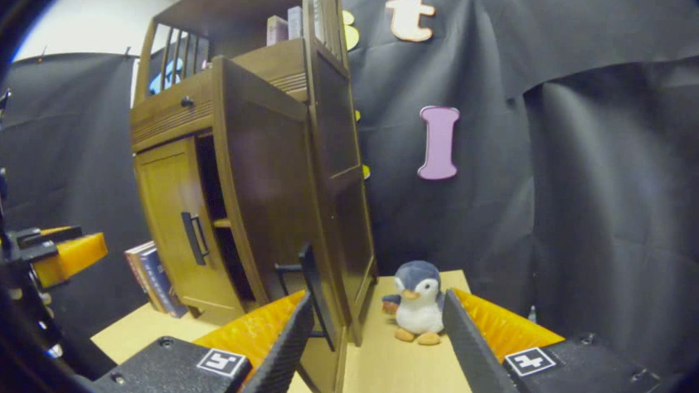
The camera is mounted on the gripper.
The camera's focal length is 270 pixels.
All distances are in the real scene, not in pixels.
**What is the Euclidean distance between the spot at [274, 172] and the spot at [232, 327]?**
19.9 cm

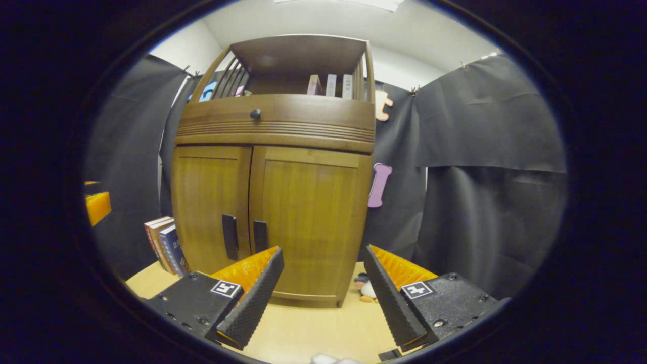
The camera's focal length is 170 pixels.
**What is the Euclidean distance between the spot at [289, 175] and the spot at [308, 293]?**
42.7 cm

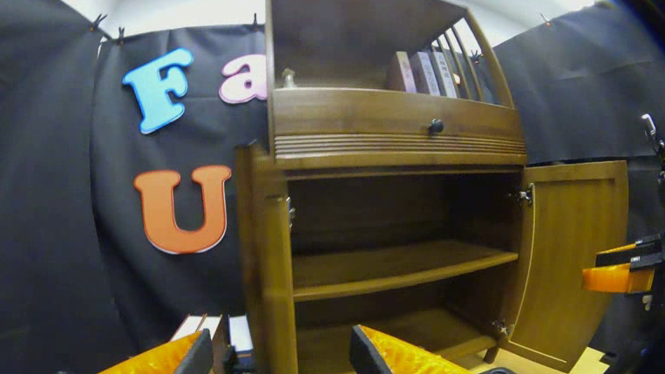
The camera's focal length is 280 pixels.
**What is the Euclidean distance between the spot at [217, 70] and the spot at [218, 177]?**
42.8 cm

